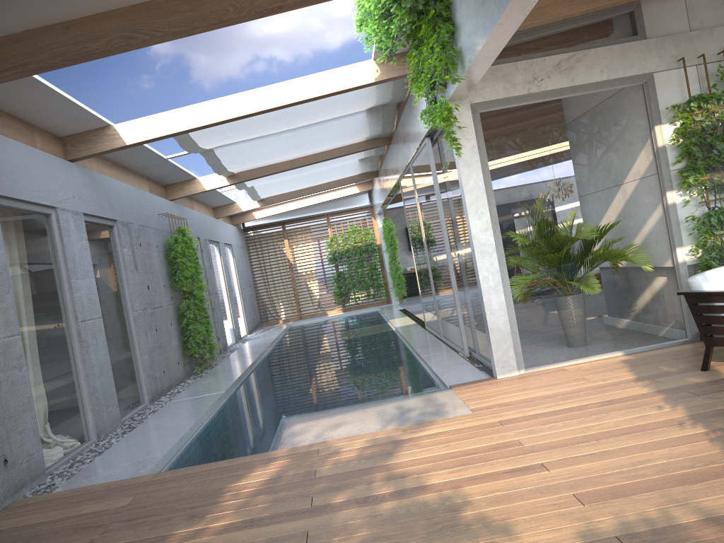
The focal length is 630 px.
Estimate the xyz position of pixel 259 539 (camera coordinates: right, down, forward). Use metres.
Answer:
(-0.54, 1.40, 3.28)

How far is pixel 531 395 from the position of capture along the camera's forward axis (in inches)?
204

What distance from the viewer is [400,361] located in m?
8.61

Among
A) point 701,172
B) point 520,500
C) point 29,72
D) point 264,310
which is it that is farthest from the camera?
point 264,310

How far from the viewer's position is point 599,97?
6.12m

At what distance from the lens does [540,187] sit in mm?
6102

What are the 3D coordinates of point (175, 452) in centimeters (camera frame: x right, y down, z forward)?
(-172, 167, 580)

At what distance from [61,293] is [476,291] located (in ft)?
14.2

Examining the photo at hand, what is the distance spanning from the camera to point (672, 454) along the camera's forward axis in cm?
341

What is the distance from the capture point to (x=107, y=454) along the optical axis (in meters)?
5.87

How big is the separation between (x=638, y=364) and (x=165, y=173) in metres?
7.87

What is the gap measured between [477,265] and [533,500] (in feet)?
10.3

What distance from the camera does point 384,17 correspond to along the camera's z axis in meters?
5.81

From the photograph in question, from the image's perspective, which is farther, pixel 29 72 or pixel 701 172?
pixel 701 172

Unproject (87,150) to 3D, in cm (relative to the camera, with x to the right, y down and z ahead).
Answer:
(-315, -139, 719)

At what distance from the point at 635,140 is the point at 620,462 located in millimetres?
3779

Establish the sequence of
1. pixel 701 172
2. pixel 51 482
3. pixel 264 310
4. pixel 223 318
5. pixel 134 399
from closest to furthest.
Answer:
1. pixel 51 482
2. pixel 701 172
3. pixel 134 399
4. pixel 223 318
5. pixel 264 310

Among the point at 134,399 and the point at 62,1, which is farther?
the point at 134,399

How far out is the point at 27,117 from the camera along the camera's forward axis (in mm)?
6279

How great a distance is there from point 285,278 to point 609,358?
46.9 ft

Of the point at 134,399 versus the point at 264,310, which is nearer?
the point at 134,399

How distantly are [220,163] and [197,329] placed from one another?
2.75m

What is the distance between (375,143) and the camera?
37.7 feet
